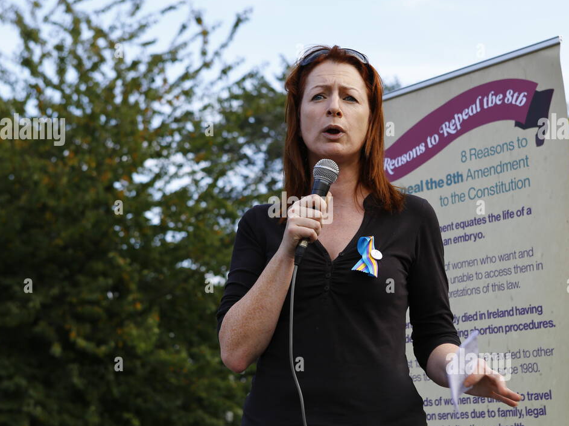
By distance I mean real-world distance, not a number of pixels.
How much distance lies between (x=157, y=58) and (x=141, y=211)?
255 centimetres

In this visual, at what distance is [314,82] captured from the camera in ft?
7.91

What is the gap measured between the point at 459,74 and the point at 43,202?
7198 millimetres

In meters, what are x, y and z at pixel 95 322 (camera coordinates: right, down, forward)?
(-2.50, 1.45, 10.74)

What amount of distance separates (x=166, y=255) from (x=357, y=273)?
945cm

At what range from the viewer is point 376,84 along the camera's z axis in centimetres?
247

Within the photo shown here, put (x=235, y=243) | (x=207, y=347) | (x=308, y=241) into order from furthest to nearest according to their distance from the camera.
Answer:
(x=207, y=347)
(x=235, y=243)
(x=308, y=241)

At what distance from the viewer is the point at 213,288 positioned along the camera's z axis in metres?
11.4

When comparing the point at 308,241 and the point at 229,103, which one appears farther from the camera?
the point at 229,103

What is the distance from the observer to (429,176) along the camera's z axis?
16.4ft

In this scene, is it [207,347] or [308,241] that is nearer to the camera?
[308,241]

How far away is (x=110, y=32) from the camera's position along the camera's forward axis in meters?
12.5

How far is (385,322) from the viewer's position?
2.11 metres

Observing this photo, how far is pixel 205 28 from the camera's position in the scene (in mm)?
12629

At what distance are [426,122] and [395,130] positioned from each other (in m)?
0.27

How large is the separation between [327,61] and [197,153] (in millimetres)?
10047

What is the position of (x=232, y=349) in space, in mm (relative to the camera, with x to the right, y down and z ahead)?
(-134, 355, 2093)

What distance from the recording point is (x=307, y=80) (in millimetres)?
2457

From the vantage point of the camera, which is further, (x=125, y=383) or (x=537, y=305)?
(x=125, y=383)

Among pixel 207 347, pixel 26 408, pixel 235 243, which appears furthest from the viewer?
pixel 207 347

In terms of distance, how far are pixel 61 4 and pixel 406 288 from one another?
37.2 ft

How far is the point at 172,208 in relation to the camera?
458 inches

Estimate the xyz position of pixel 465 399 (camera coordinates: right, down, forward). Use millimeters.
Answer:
(1010, 1040, 4480)
